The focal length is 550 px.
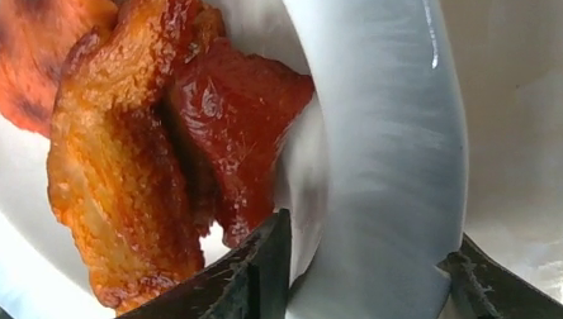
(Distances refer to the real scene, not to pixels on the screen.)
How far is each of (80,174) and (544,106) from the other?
0.370ft

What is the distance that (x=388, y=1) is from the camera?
9.7 cm

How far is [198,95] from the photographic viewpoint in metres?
0.129

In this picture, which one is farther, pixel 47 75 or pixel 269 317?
pixel 47 75

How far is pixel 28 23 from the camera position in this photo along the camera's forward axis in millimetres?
156

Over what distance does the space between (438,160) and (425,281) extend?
27 millimetres

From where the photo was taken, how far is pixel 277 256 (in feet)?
0.396

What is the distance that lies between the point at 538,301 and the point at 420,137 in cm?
3.7

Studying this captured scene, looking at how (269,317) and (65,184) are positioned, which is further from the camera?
(65,184)

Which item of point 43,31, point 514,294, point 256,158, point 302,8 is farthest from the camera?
point 43,31

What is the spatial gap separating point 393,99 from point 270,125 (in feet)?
0.112

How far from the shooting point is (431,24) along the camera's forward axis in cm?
9.4

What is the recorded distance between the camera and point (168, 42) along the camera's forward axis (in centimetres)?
12.9

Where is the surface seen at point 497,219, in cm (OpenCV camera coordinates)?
(5.6, 1.6, 13.6)

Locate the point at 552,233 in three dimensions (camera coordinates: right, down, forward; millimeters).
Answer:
(68, 19, 129)

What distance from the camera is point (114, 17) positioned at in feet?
0.475

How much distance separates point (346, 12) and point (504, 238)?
0.249ft

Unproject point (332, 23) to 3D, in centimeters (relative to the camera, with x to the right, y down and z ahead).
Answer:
(1.0, -2.6, 10.5)

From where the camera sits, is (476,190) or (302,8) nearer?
(302,8)

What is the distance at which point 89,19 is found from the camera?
14.3 centimetres

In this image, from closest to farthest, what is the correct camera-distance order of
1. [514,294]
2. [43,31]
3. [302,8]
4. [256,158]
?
[514,294], [302,8], [256,158], [43,31]

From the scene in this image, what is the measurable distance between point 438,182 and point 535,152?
35 mm

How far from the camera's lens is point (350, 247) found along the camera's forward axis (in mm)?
121
